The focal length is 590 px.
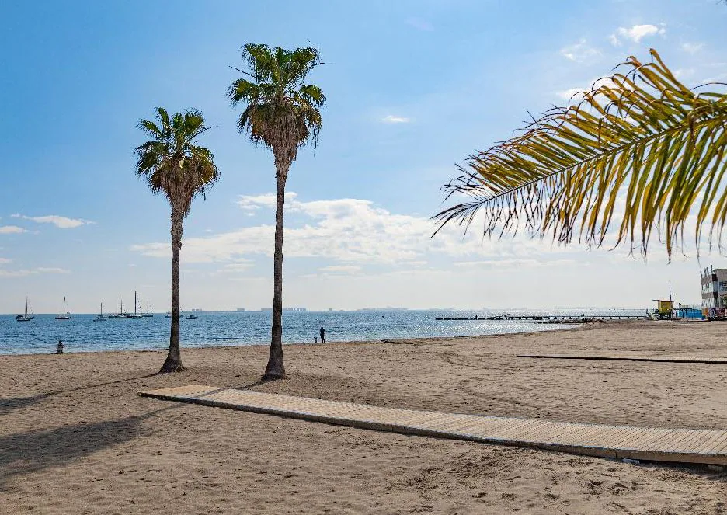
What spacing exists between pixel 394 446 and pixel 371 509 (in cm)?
299

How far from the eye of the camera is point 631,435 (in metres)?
10.1

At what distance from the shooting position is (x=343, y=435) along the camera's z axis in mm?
11320

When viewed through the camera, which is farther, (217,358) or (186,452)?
(217,358)

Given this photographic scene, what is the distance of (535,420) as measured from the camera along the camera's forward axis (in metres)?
11.9

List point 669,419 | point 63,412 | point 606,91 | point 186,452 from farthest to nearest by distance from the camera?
point 63,412
point 669,419
point 186,452
point 606,91

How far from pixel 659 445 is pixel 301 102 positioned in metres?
15.8

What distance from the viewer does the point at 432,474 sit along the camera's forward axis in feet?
28.7

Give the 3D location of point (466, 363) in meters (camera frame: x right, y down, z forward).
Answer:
(4.61, 4.77, 26.61)

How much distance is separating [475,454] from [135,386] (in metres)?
12.9

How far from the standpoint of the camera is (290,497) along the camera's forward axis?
26.1 ft

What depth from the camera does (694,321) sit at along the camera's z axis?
6975 centimetres

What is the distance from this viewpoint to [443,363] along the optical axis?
2694 centimetres

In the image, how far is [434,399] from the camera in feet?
51.9

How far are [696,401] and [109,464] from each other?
13.2 m

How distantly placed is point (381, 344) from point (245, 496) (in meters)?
35.5

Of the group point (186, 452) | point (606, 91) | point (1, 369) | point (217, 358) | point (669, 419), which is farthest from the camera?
point (217, 358)

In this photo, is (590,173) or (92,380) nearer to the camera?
(590,173)

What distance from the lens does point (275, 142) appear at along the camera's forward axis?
2042 cm

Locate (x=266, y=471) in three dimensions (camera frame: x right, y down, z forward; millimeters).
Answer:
(-1489, 3301, 9141)

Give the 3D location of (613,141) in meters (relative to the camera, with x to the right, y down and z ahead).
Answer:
(1.07, -0.50, 2.55)

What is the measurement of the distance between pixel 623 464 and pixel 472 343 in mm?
36350

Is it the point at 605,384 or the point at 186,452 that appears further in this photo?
the point at 605,384
